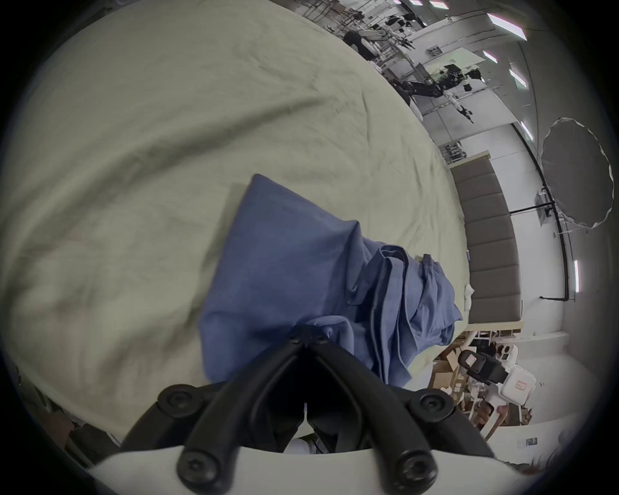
Am I right that the surface at (x=240, y=189) is closer to the camera than the surface at (x=199, y=319), or not?
no
Is the surface at (x=179, y=223) out past 6 centimetres from the camera?
yes
What's the depth to the surface at (x=427, y=354)? [centimetres] Round it. Say it as you would aloud.
twenty-eight centimetres
